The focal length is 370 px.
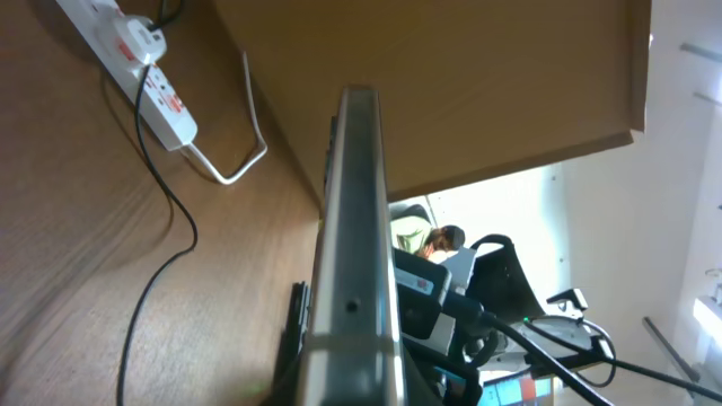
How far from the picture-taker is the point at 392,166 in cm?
92.3

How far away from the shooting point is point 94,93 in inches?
15.19

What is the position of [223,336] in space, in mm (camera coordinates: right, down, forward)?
(-177, 171, 468)

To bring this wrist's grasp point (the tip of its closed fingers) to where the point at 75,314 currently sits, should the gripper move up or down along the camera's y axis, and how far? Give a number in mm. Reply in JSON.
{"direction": "down", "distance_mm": 57}

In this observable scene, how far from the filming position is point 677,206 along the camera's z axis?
300.5 centimetres

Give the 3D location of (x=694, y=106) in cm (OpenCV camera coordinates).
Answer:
(238.2, -69.7, 259.4)

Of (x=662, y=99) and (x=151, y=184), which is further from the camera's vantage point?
(x=662, y=99)

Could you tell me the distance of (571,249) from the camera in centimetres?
336.5

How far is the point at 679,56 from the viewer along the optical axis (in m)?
2.450

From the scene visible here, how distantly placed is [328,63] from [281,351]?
1.912ft

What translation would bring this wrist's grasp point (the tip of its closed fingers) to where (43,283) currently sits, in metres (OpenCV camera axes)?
(-0.247, 0.029, 0.187)

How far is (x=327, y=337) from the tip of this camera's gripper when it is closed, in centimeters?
2.8

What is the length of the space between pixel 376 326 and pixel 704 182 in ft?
12.788

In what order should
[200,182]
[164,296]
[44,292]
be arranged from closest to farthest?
[44,292] < [164,296] < [200,182]

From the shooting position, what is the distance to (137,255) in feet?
1.228

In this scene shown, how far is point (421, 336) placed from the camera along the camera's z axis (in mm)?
213

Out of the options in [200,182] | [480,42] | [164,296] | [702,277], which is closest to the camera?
[164,296]

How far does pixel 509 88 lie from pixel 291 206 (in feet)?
1.764

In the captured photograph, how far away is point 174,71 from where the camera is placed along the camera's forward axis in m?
0.538

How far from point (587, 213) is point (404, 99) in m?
3.001

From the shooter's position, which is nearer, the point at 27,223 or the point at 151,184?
the point at 27,223

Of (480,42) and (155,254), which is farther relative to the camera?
(480,42)

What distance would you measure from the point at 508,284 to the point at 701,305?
14.733ft

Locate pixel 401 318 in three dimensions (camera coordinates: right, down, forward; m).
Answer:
(0.022, 0.065, 0.208)

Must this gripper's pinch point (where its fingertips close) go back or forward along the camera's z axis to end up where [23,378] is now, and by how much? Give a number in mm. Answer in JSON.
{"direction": "forward", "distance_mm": 158}

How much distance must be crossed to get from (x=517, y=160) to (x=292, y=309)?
24.17 inches

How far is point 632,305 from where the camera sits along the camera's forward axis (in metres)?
3.616
